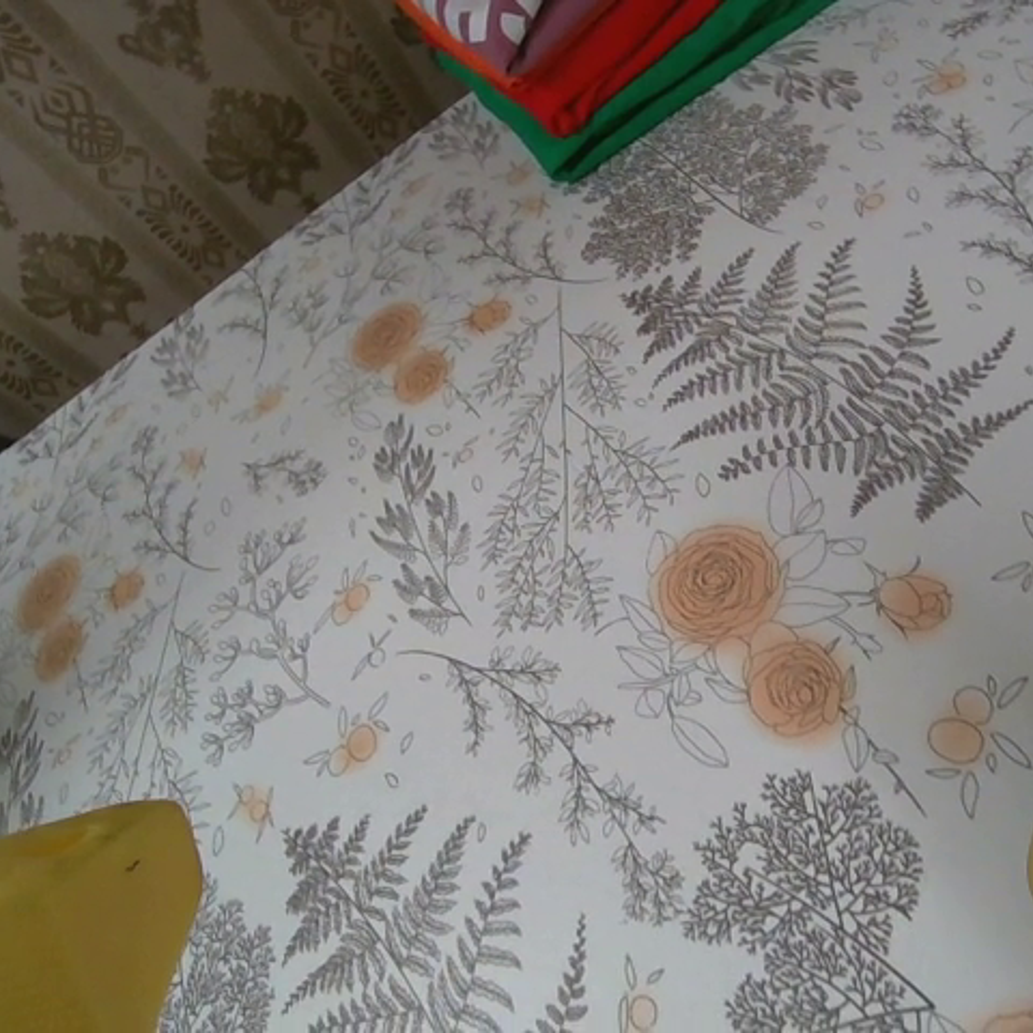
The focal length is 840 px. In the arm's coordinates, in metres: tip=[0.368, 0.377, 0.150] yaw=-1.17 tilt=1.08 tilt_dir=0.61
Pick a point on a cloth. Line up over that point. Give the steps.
Cloth: at (739, 31)
Spot straight below the gripper: (824, 965)
Error right in the image ≈ 0.028 m, ignoring height (the point only appears left of the landing spot because of the viewpoint)
Error up in the image ≈ 0.368 m
Image right, in the arm's axes = (cos(yaw), sin(yaw)) = (cos(-1.17), sin(-1.17)) = (0.390, -0.921)
Image up, in the arm's axes = (-sin(yaw), cos(yaw)) = (0.921, 0.390)
Move = error right × image right + error up × image up = 0.028 × (0.390, -0.921) + 0.368 × (0.921, 0.390) = (0.350, 0.118) m
Target = tip + move = (0.368, 0.377) + (0.350, 0.118) = (0.718, 0.495) m
Length of the move = √(0.350² + 0.118²) = 0.369 m
Lined up already (within 0.02 m)? 0.369 ≥ 0.02, so no
